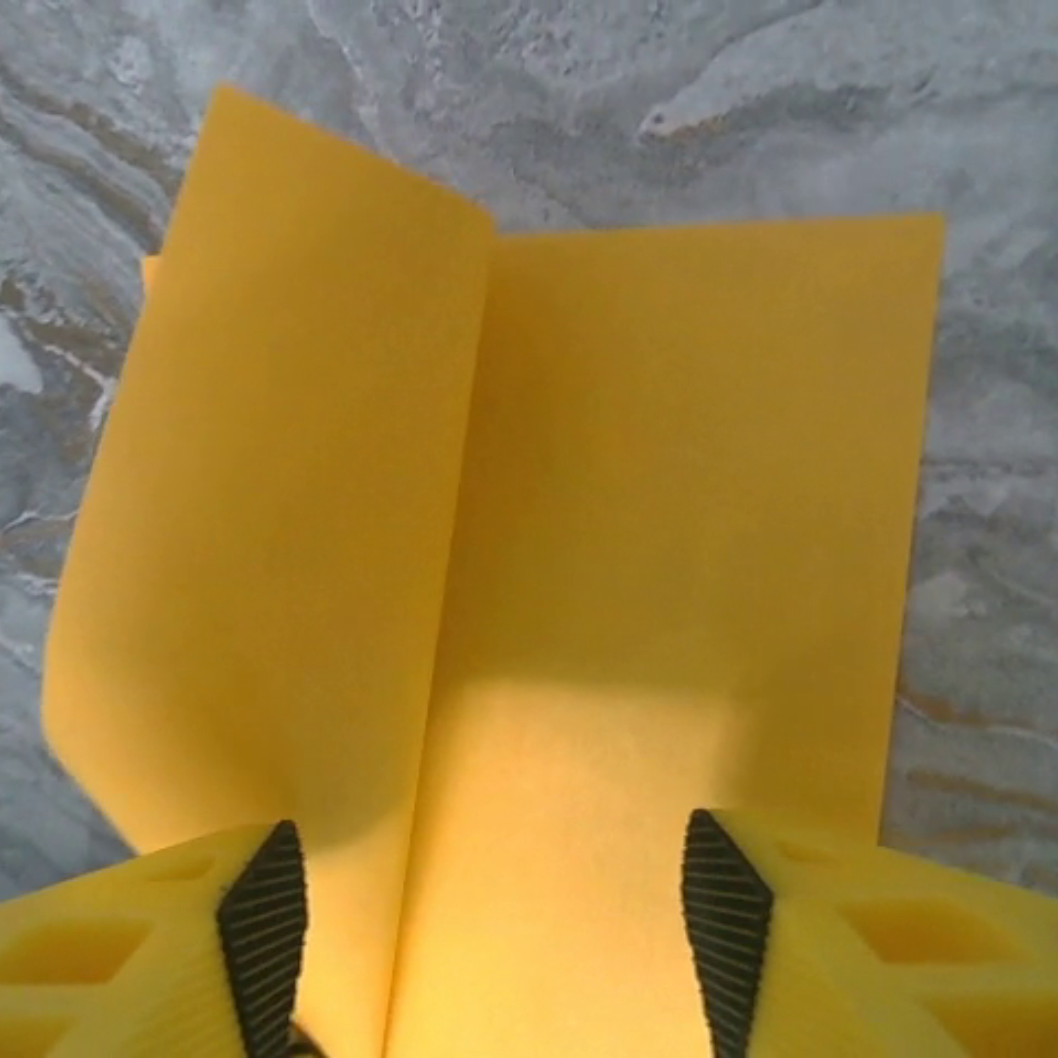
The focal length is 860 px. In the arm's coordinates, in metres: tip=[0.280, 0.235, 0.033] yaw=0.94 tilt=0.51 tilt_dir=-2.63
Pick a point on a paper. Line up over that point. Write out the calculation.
Paper: at (653, 622)
Spot straight below the gripper: (548, 787)
Offset right in the picture ≈ 0.014 m
Offset up in the picture ≈ 0.024 m
Picture right, in the arm's axes = (cos(yaw), sin(yaw)) = (cos(0.94), sin(0.94)) = (0.590, 0.808)
Picture up, in the arm's axes = (-sin(yaw), cos(yaw)) = (-0.808, 0.590)
Move = offset right × picture right + offset up × picture up = 0.014 × (0.590, 0.808) + 0.024 × (-0.808, 0.590) = (-0.011, 0.025) m
New position = tip + move = (0.280, 0.235) + (-0.011, 0.025) = (0.269, 0.260) m
Distance to move = √((-0.011)² + 0.025²) = 0.027 m
Lined up already (within 0.02 m)? 0.027 ≥ 0.02, so no
